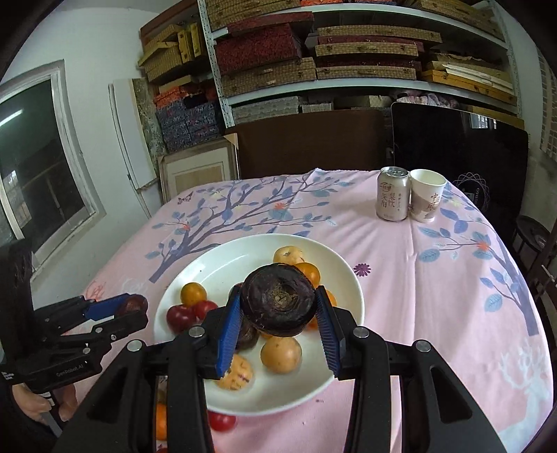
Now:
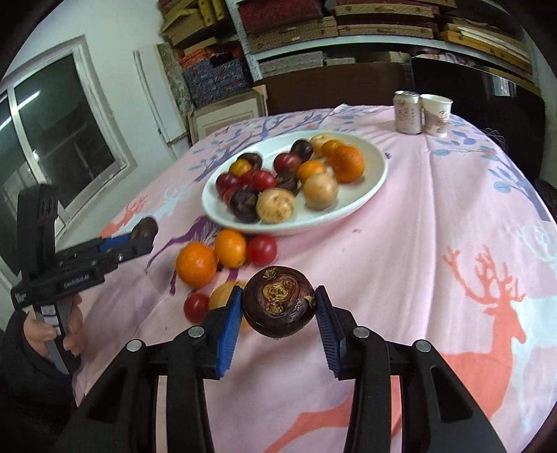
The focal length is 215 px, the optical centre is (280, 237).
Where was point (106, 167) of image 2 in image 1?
[75, 211]
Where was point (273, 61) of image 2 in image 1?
[246, 106]
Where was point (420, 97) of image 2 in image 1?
[408, 177]
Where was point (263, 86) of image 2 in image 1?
[234, 135]
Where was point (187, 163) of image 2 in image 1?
[145, 245]
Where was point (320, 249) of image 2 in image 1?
[279, 421]
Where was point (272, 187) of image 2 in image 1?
hidden
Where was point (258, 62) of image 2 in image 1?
[231, 107]
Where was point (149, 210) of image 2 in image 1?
hidden
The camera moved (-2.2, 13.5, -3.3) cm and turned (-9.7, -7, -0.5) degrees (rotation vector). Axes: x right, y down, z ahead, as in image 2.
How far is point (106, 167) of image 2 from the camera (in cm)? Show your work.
Same point in image 1: (75, 211)
Lens distortion: too large to triangulate
Depth by eye ≈ 100.3 cm
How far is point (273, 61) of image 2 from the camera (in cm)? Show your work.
Same point in image 1: (246, 106)
Lens distortion: too large to triangulate
Depth by eye ≈ 99.2 cm
